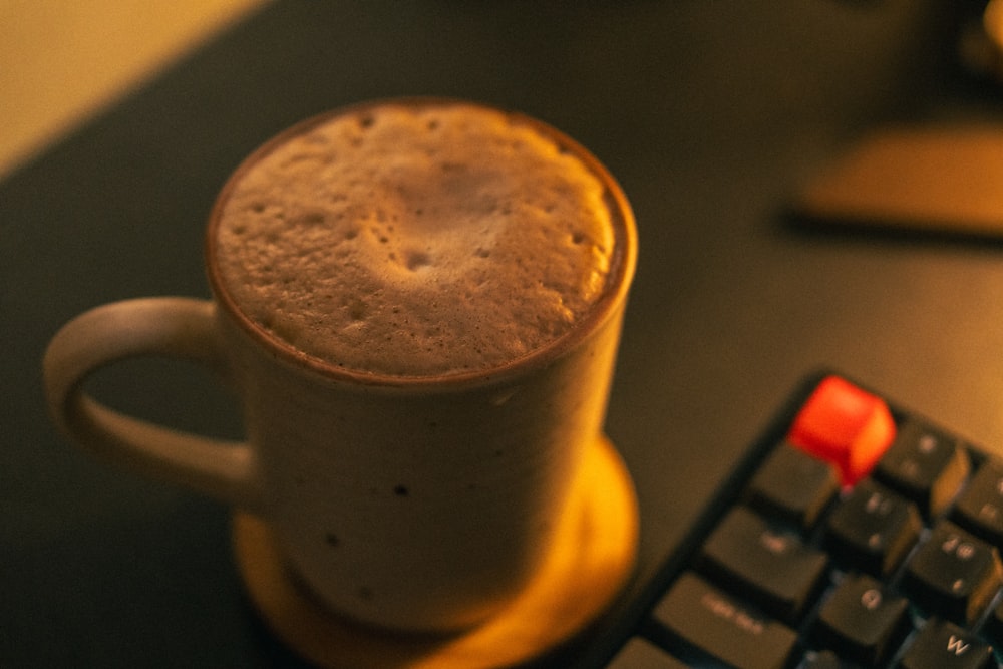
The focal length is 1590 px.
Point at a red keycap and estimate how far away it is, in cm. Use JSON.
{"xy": [844, 427], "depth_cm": 35.4}
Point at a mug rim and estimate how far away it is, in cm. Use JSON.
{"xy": [438, 379], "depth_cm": 27.7}
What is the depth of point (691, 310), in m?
0.405
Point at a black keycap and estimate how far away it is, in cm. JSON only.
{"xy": [764, 564], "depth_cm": 33.1}
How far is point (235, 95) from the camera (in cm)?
46.0
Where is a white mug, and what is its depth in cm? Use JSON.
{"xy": [369, 443], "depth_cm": 28.7}
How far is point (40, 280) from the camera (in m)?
0.405
